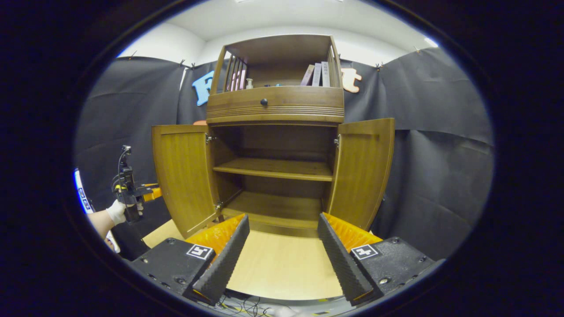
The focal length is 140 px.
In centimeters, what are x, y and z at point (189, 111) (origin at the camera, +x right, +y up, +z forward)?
(-72.5, 44.4, 84.7)

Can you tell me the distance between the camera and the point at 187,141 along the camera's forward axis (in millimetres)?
421

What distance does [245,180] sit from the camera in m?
0.923

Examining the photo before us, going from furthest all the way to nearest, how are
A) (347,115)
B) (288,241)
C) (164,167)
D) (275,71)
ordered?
(347,115)
(275,71)
(288,241)
(164,167)

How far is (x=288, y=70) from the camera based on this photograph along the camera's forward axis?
744 mm

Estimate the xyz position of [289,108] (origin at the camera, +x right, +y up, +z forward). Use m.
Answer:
(0.022, 0.208, 0.457)

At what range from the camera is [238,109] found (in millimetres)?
488

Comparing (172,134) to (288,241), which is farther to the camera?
(288,241)

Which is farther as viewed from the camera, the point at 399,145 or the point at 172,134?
the point at 399,145

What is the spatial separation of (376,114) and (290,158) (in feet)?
2.744

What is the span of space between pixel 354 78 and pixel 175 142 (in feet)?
4.151

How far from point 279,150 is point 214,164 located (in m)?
0.408

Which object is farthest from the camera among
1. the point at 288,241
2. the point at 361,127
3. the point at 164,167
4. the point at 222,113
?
the point at 288,241

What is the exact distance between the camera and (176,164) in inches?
14.93

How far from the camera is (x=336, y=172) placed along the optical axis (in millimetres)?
471

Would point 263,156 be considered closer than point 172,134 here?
No

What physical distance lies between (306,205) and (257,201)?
294mm

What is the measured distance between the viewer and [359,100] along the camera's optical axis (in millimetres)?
891

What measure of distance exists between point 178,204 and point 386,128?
63.5 centimetres

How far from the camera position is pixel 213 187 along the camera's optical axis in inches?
23.47

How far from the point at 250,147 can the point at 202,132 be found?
0.401 meters

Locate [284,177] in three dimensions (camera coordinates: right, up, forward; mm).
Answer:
(6, -67, 535)

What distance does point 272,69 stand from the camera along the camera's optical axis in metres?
0.753
